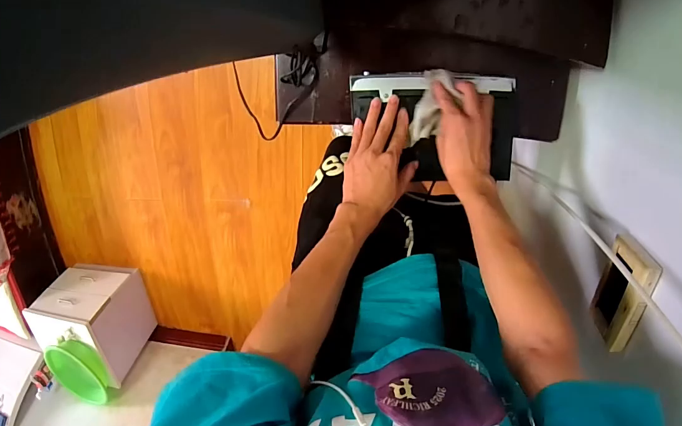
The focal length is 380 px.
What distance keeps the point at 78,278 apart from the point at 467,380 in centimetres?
173.7

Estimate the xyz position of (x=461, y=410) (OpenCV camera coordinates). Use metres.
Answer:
(0.091, 0.148, 0.249)

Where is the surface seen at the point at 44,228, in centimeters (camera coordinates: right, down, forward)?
(-139.9, 2.4, 139.7)

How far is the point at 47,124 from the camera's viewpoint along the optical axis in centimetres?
127.9

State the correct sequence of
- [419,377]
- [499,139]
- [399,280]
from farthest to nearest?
[499,139], [399,280], [419,377]

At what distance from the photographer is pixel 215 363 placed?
32.6 centimetres

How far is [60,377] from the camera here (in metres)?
1.264

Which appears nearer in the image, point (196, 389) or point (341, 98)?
point (196, 389)

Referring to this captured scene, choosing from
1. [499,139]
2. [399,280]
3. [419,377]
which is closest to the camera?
[419,377]

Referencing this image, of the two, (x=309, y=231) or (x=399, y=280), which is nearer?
(x=399, y=280)

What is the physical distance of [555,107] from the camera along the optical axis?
56.0 centimetres

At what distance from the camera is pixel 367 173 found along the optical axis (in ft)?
1.707

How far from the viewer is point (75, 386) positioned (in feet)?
4.199

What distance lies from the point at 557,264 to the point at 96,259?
184.8 centimetres

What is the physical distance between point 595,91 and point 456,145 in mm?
264

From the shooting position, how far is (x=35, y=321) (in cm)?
117.8

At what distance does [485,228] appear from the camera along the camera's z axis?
1.382ft

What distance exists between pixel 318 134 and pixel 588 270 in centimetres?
97.9

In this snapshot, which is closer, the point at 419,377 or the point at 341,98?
the point at 419,377

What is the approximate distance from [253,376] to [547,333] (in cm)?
27.4

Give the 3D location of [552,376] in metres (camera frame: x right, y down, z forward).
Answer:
(0.186, 0.140, 0.276)

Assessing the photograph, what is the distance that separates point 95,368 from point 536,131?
1.583 m

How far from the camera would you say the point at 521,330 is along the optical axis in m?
0.323
